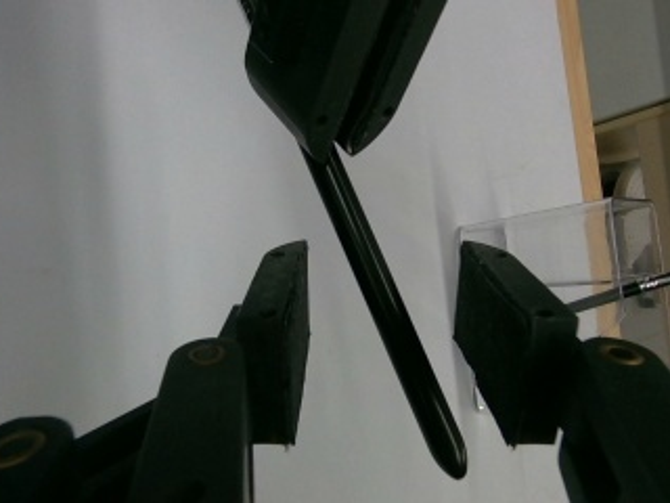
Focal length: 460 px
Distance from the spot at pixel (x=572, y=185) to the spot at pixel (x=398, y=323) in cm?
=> Roughly 39 cm
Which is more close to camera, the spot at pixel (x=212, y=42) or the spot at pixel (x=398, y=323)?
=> The spot at pixel (x=398, y=323)
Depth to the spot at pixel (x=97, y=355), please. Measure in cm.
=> Roughly 17 cm
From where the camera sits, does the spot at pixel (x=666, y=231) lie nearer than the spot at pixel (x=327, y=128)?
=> No
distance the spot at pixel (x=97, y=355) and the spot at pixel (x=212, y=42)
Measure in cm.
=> Roughly 15 cm
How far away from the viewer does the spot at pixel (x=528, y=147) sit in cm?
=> Roughly 38 cm
